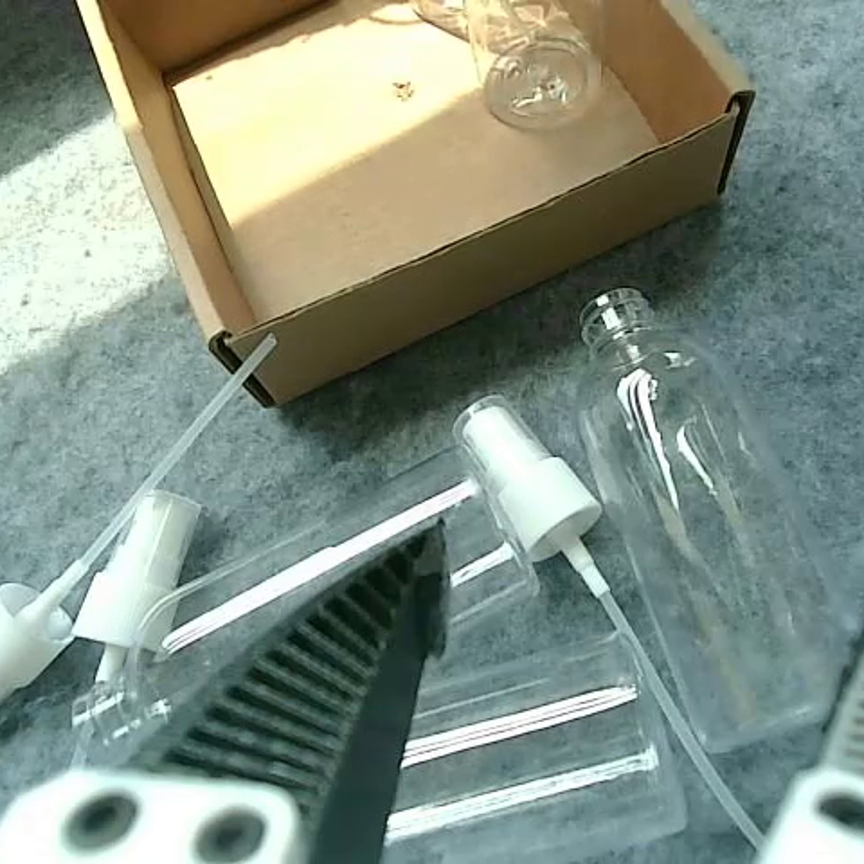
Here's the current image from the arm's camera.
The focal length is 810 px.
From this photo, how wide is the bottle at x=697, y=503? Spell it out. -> four centimetres
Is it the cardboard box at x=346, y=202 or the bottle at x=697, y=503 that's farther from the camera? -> the cardboard box
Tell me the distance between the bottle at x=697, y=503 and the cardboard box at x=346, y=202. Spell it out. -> fifteen centimetres
